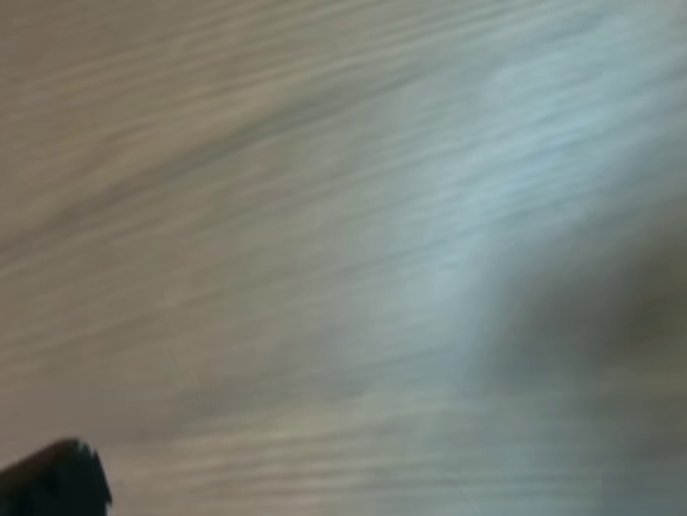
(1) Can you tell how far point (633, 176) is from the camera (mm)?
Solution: 244
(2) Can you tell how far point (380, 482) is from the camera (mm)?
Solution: 285
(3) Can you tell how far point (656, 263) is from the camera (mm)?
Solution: 244
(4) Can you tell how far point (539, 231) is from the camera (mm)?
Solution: 256
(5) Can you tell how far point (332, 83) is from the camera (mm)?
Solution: 277
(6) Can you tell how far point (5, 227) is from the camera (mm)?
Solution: 329
